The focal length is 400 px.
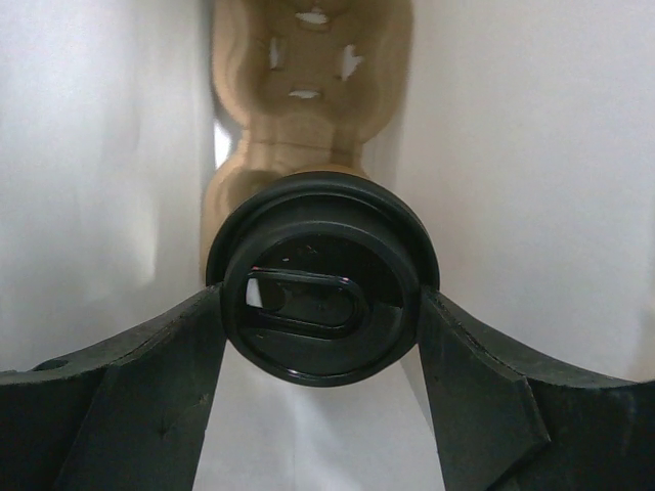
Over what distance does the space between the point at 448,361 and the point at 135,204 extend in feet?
0.729

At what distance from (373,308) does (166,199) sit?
7.11 inches

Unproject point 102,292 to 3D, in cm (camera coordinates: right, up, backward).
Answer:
(-15.0, -3.2, -25.8)

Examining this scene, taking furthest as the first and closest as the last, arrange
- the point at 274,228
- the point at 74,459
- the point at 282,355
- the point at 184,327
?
the point at 282,355 > the point at 274,228 > the point at 184,327 > the point at 74,459

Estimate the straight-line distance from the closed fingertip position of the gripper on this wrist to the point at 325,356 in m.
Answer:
0.024

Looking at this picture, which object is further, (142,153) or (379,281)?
(142,153)

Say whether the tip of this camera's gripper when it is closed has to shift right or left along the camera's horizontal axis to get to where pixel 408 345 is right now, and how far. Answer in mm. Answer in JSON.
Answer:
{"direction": "right", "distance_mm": 32}

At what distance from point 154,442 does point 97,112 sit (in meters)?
0.202

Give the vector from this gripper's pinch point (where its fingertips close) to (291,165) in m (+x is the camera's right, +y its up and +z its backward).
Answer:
(-0.019, 0.062, -0.073)

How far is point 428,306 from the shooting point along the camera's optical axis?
128 millimetres

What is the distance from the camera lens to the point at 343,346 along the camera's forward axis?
0.484ft

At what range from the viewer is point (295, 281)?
137 mm

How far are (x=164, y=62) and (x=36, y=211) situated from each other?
0.111 m

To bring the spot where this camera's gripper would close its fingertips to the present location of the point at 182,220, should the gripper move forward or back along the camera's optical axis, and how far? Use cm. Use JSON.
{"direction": "forward", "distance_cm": 12.3}

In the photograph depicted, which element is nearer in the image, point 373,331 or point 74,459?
point 74,459

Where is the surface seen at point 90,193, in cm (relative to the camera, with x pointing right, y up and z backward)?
(-14.4, 2.9, -23.5)

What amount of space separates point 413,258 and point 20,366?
0.249m

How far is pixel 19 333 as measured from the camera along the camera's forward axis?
236 mm

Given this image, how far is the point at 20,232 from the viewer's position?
0.219 metres

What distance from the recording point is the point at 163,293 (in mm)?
284

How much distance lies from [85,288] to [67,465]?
0.716 ft

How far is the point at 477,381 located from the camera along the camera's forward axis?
0.084m

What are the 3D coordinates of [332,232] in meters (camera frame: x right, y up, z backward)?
(-0.001, 0.003, -0.130)

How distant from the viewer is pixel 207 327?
0.409 ft

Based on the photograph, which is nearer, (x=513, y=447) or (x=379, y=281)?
(x=513, y=447)

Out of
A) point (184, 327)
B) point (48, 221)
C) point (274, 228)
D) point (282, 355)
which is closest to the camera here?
point (184, 327)

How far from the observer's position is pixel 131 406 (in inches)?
3.13
